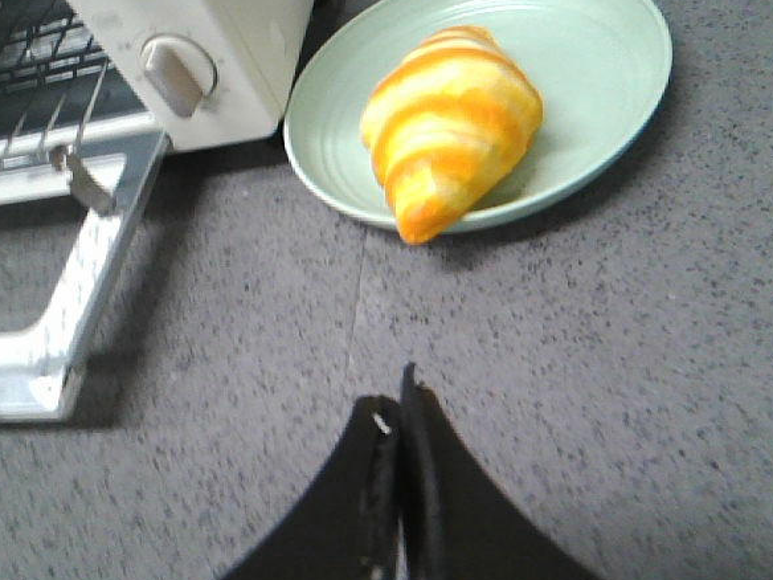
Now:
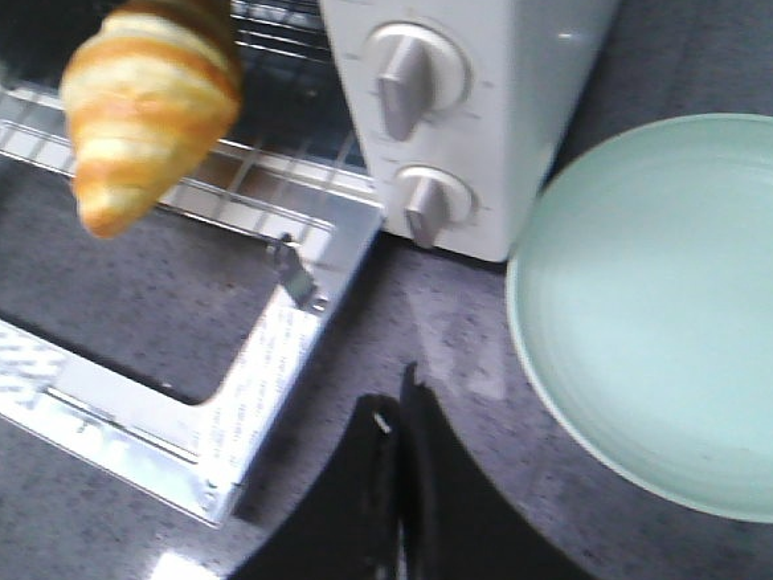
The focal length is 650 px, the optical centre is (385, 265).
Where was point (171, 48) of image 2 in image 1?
out of view
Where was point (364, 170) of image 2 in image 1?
[143, 108]
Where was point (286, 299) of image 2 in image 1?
[92, 217]
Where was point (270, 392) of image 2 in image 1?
[86, 287]
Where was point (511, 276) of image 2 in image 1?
[287, 139]
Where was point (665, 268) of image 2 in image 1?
hidden
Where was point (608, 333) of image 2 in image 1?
hidden
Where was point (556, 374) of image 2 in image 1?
[350, 197]
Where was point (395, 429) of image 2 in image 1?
on the gripper
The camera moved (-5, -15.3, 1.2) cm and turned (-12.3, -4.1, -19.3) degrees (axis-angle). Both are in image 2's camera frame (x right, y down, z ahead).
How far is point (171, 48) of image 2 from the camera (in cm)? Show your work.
Same point in image 1: out of view, so can't triangulate
Depth by eye ≈ 28.2 cm
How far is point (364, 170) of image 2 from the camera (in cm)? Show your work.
Same point in image 1: (143, 108)
Lens distortion: small
Without the rotation = (143, 108) rotated by (12.3, 4.1, 19.3) degrees = (268, -114)
Parallax in y = -114 - 170 = -284 px
Pixels from centre = -114 - 265 = -379 px
Depth = (focal length × move down - pixels from centre × move ahead) / parallax = (650 × (-15.3) - (-379) × 1.2) / (-284) = (-9945 - (-454.8)) / (-284) = -9490.2 / (-284) = 33.4 cm
